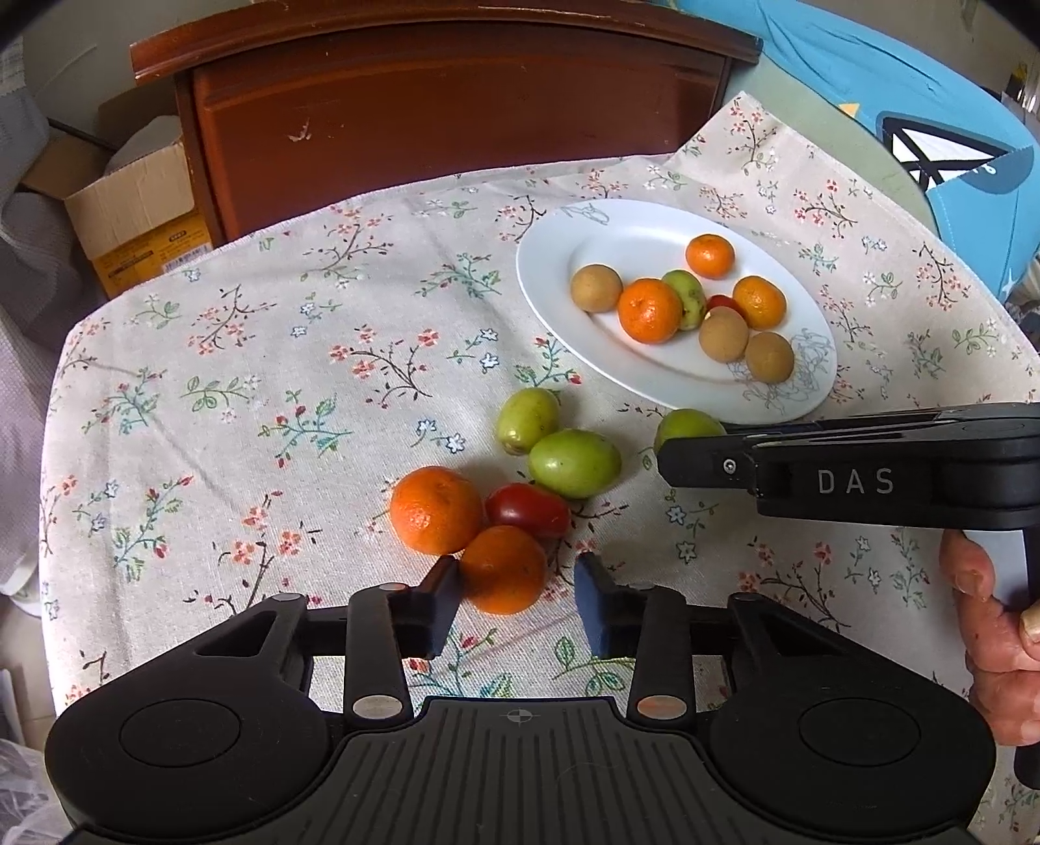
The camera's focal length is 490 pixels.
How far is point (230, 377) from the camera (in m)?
0.211
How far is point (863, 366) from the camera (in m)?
0.265
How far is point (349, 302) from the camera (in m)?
0.246
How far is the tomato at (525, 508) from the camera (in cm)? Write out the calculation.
Actual size ≈ 3.1 cm
Endpoints: (488, 497), (570, 522)
Apparent size = √((570 - 488)² + (522 - 497)²) = 86 px
Depth = focal length × actual size / apparent size = 490 × 3.1 / 86 = 17.7 cm
